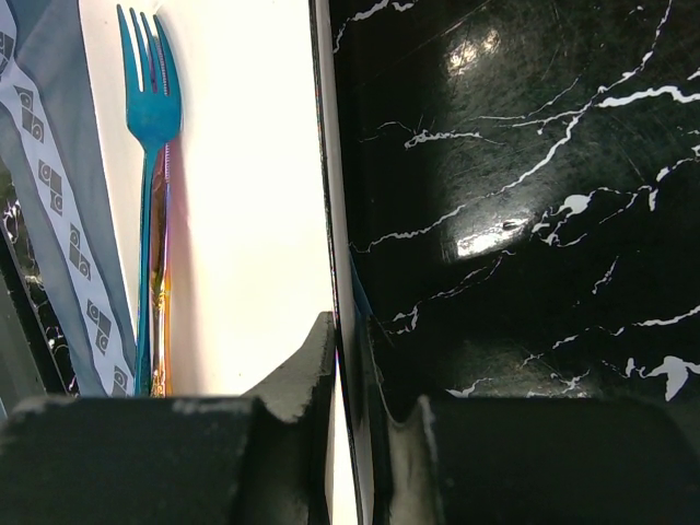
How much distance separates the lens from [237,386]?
22.1cm

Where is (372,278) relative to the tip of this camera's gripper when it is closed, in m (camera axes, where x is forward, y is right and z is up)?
(0.025, 0.009, 0.015)

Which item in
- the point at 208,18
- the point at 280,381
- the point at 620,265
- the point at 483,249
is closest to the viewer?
the point at 280,381

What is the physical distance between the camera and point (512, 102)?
13.4 centimetres

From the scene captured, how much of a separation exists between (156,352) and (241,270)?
6.6 centimetres

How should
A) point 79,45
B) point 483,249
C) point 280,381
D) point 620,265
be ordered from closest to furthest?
point 280,381 → point 620,265 → point 483,249 → point 79,45

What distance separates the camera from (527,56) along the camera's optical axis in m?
0.129

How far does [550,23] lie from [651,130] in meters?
0.042

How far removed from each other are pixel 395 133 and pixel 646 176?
0.264 ft

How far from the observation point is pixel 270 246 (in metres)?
0.193

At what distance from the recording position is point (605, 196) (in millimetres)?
125

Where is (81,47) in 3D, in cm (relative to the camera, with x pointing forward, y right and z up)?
(24.7, -16.0, 12.8)

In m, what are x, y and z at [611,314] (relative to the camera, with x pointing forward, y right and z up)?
(0.130, 0.079, -0.014)

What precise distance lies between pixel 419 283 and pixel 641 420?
131mm

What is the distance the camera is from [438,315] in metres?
0.162

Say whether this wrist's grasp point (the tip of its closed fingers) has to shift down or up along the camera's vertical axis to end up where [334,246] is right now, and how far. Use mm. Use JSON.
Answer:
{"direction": "up", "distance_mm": 26}

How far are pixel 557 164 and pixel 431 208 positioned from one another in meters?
0.043

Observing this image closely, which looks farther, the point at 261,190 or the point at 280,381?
the point at 261,190

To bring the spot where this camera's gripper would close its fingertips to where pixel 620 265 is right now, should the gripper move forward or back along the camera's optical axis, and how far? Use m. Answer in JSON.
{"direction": "back", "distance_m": 0.023}

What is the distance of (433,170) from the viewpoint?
0.498 ft

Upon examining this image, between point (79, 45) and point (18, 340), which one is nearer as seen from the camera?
point (79, 45)

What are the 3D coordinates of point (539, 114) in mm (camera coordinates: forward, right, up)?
(130, 57, 47)

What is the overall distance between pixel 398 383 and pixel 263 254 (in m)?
0.124

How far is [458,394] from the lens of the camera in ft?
0.537

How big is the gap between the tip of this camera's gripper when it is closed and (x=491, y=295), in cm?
5.0

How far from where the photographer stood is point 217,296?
21.5 centimetres

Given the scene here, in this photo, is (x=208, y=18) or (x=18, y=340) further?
(x=18, y=340)
